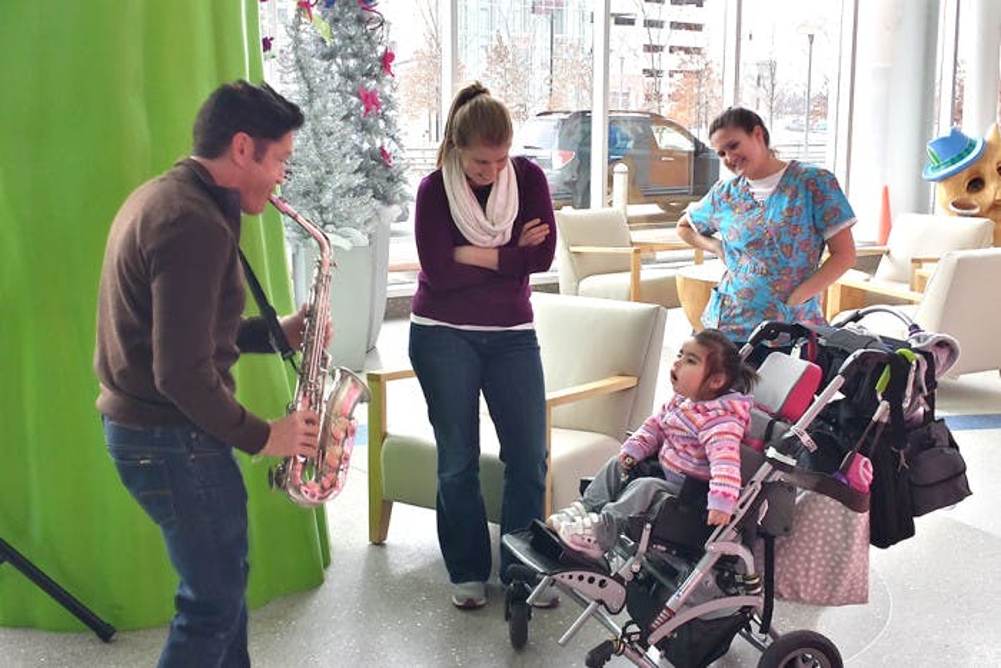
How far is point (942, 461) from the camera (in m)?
2.910
